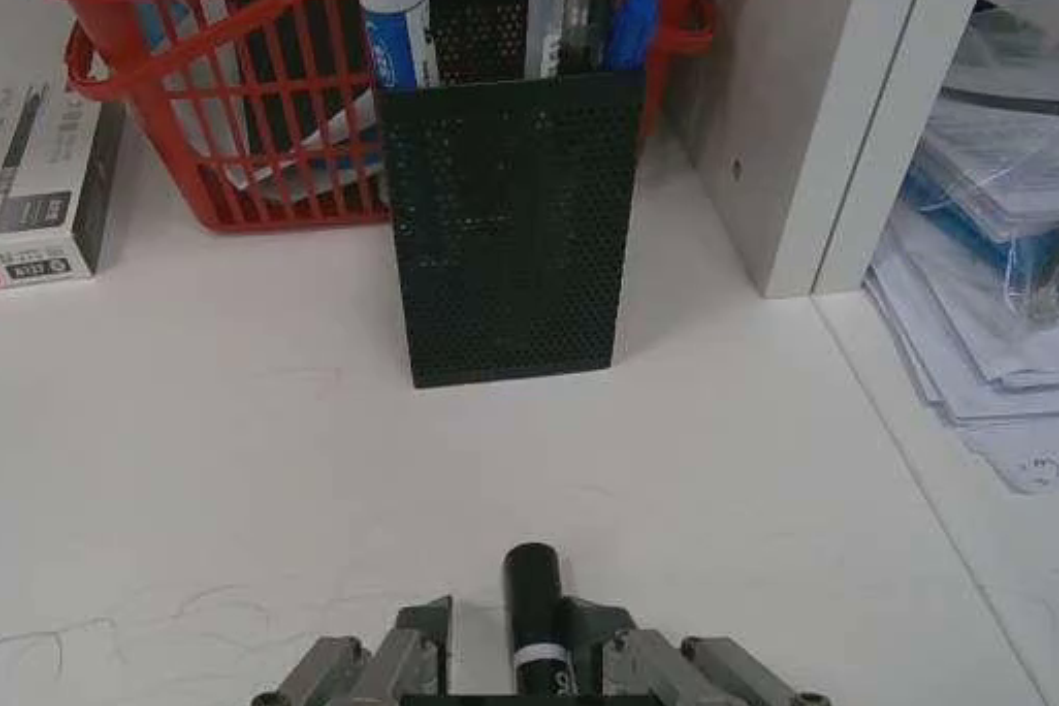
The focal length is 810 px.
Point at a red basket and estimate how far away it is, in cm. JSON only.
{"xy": [263, 145], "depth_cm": 31.3}
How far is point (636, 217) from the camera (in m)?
0.346
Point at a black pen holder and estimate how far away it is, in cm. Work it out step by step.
Pixel: (510, 170)
Opposite edges: (390, 190), (635, 165)
Apparent size = √((635 − 390)² + (190 − 165)²) = 246 px
Actual size ≈ 7.0 cm
Distance from the camera = focal length × actual size / apparent size = 810 × 7.0 / 246 = 23.0 cm
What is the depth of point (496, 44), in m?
0.263
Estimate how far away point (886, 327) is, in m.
0.297
